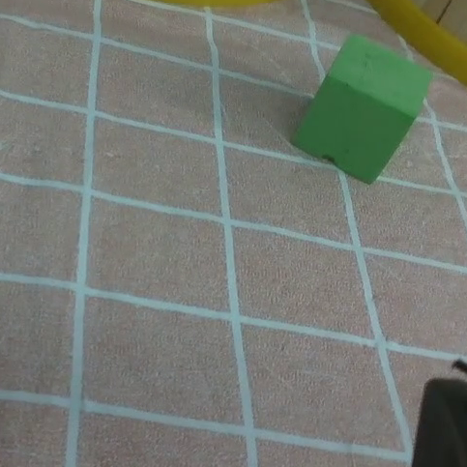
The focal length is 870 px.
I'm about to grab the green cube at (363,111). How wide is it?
3.4 cm

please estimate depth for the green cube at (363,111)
30.7 cm

